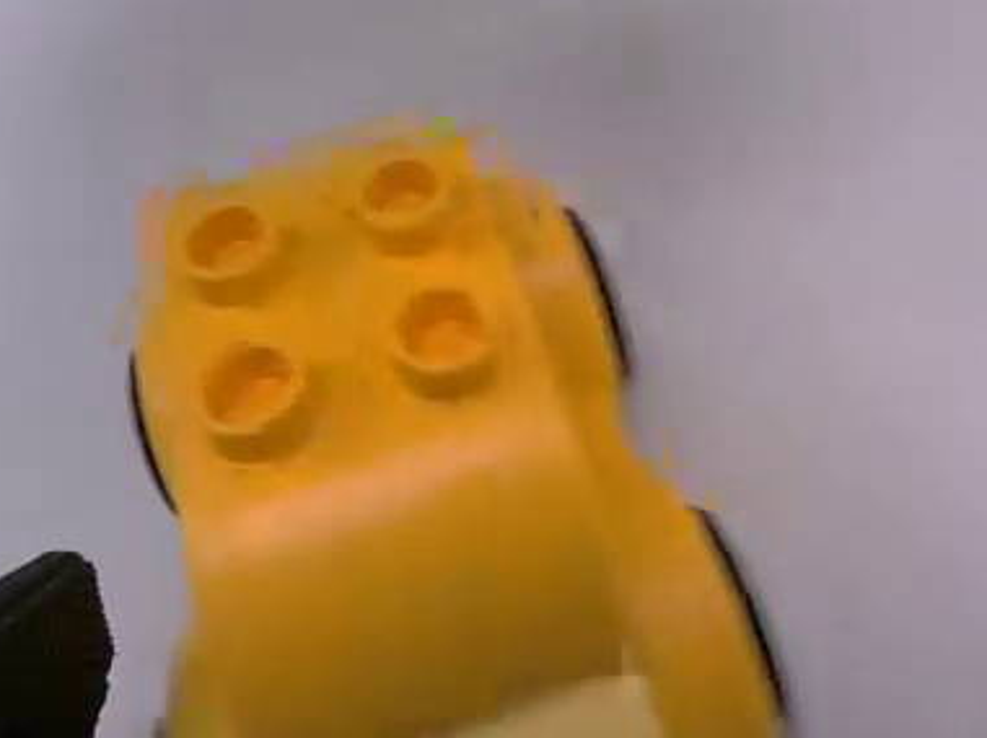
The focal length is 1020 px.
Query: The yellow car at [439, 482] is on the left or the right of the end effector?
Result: left
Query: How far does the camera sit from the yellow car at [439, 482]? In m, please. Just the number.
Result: 0.083
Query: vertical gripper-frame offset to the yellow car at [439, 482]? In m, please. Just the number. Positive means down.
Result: -0.018
